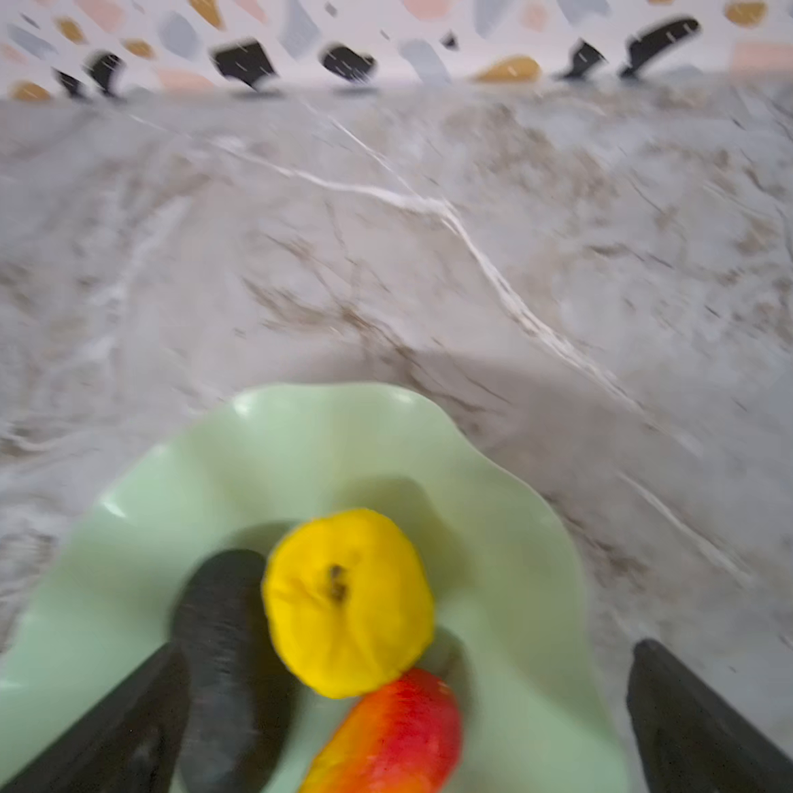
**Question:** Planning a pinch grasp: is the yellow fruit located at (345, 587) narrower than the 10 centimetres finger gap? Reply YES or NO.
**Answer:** YES.

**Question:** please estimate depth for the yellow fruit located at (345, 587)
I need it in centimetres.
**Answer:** 16.5 centimetres.

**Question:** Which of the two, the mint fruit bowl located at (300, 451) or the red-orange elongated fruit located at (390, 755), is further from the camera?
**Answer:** The mint fruit bowl.

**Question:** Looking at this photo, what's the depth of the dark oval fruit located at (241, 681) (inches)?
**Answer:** 6.9 inches.

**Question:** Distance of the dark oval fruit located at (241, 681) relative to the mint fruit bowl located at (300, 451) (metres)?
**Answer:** 0.088 metres.

